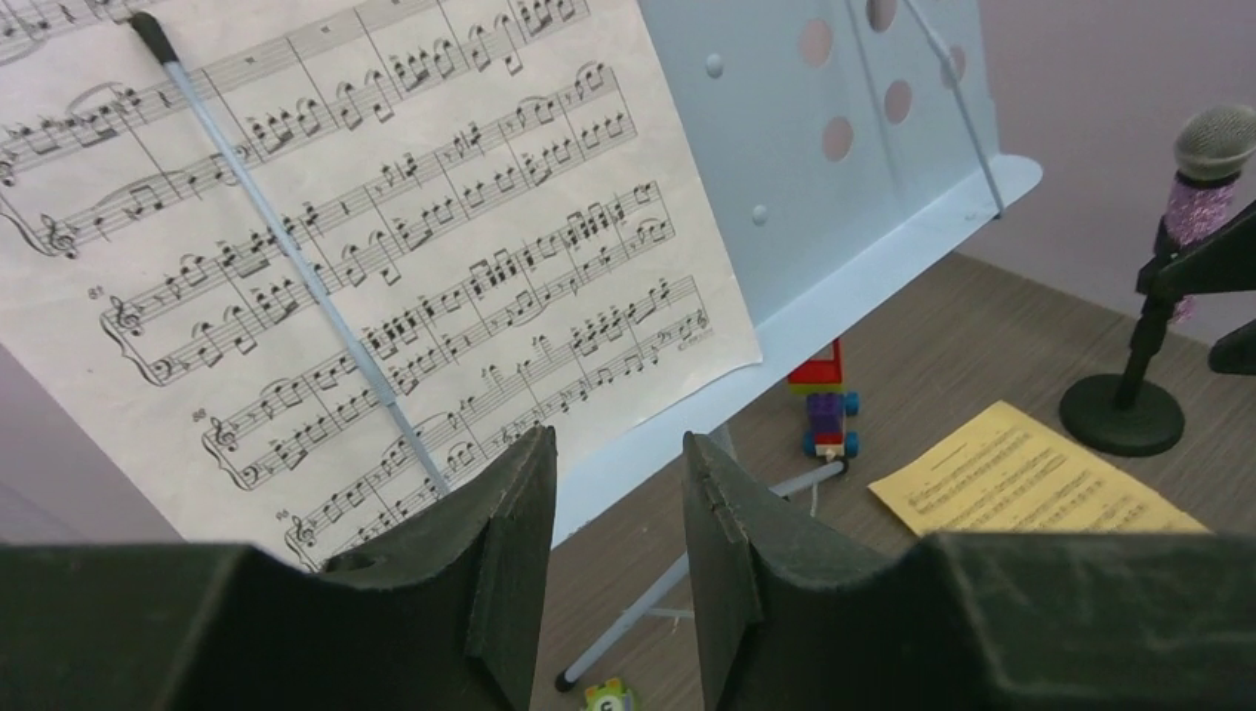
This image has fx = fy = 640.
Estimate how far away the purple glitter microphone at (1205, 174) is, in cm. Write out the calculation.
Actual span ≈ 5.0 cm
Edge pixels: (1176, 162), (1233, 186)
Span in pixels = √((1233 - 1176)² + (186 - 162)²) = 62 px
Depth = focal length · actual span / span in pixels = 640 · 5.0 / 62 = 51.6 cm
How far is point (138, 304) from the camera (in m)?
0.16
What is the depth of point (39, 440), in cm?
60.6
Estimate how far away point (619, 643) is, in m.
0.69
